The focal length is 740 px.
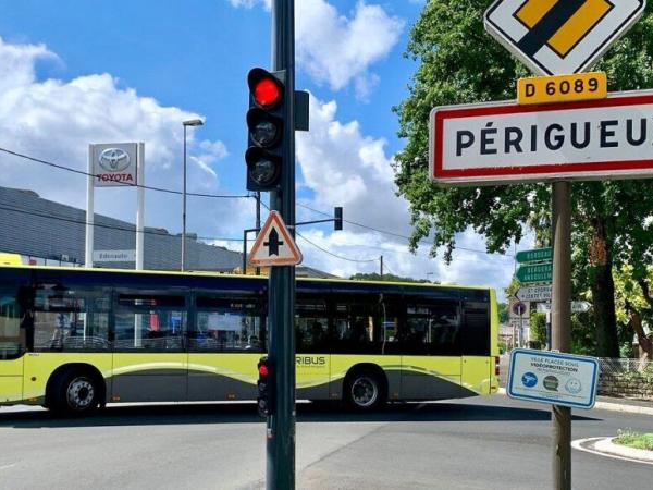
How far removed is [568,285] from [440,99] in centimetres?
1718

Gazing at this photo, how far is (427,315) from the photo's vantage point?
16259 mm

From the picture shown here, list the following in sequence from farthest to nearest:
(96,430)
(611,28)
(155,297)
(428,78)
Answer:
(428,78) > (155,297) > (96,430) > (611,28)

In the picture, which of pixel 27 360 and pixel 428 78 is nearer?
pixel 27 360

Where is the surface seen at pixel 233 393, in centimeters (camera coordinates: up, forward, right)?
(-295, 1471, -185)

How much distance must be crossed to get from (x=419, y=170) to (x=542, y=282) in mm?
6851

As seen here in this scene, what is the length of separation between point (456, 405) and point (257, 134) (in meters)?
12.8

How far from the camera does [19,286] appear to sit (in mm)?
13589

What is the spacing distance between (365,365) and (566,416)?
499 inches

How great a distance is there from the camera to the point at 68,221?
40397 millimetres

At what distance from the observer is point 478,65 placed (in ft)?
64.6

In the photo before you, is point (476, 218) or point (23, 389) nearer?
point (23, 389)

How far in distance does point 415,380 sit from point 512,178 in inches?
516

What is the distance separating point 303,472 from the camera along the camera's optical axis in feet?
28.5

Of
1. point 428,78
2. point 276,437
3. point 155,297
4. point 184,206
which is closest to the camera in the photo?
point 276,437

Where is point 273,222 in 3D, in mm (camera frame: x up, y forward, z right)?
(203, 6764, -482)

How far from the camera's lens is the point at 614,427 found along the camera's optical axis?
1426 cm

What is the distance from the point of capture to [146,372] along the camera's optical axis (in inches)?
560

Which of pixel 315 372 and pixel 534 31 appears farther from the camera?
pixel 315 372

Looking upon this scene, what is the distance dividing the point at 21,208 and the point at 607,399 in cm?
2882

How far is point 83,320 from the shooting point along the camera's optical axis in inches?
550

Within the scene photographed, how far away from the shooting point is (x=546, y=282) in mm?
15919

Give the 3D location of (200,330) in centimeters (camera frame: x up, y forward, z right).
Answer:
(-170, 1470, -250)
